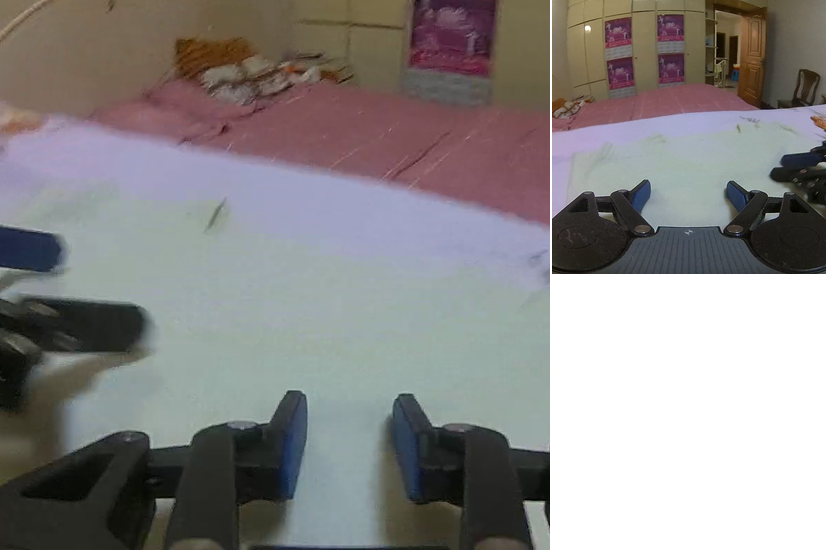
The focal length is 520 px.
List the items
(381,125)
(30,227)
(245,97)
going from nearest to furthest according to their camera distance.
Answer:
(30,227), (381,125), (245,97)

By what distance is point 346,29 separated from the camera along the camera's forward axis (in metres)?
2.298

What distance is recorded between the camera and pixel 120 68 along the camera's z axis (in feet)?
5.040

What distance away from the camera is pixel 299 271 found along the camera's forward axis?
0.878 ft

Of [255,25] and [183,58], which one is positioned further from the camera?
[255,25]

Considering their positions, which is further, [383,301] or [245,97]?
[245,97]

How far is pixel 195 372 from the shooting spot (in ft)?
0.620

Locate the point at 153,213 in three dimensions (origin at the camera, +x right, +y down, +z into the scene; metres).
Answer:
(-0.078, -0.039, 0.325)

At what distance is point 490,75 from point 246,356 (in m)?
2.321

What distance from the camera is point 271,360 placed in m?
0.191

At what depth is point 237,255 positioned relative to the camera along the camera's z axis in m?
0.284

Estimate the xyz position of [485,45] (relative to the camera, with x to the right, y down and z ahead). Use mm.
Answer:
(912, -1047, 2025)

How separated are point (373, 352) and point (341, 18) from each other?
246.1 centimetres

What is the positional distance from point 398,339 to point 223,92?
1.626 meters

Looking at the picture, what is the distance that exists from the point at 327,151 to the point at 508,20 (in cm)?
135.3

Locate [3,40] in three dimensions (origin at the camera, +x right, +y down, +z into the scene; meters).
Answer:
(-0.744, -0.616, 1.143)

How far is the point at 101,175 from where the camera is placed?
1.256 ft

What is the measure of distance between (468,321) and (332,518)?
123 millimetres

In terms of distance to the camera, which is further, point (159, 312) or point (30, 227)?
point (30, 227)

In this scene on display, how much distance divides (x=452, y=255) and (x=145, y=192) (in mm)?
210

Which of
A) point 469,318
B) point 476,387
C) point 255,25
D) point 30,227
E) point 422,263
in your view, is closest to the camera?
point 476,387

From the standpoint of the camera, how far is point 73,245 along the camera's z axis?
30.2cm

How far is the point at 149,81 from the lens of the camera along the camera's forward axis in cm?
165.3
